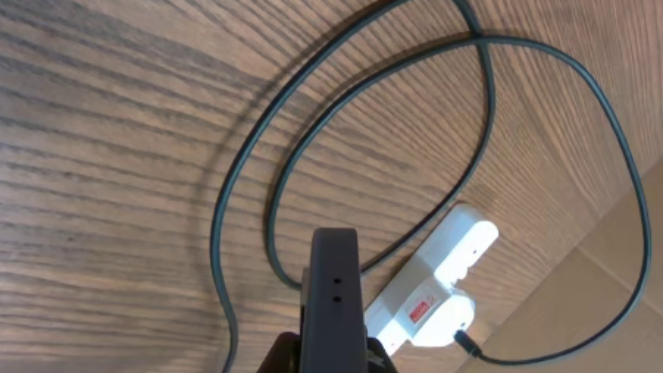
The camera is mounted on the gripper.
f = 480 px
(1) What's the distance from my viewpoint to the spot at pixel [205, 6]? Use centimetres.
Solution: 16.8
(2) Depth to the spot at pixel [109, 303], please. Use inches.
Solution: 9.0
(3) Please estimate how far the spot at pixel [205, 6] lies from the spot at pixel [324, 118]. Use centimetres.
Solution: 7.7
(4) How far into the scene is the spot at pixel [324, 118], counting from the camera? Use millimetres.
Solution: 226
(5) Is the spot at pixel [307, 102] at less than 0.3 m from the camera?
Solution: Yes
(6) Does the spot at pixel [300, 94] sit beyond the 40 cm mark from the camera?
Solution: No
